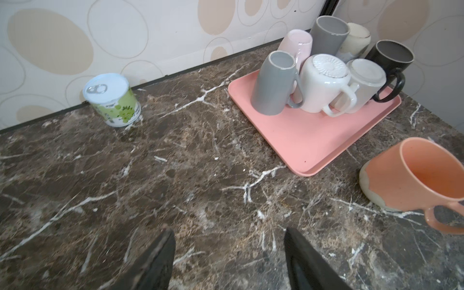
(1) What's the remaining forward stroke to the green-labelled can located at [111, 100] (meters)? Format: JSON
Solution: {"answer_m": 0.228}
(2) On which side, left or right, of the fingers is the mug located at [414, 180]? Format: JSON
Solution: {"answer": "right"}
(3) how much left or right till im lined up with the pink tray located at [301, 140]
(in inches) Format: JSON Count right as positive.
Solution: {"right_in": 6.0}
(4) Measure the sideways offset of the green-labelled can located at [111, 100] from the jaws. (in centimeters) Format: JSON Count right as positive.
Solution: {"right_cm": -20.5}
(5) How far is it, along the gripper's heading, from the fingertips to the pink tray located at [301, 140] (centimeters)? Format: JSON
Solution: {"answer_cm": 24.6}
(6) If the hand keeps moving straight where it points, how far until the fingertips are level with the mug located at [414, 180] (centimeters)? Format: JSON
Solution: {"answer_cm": 10.8}
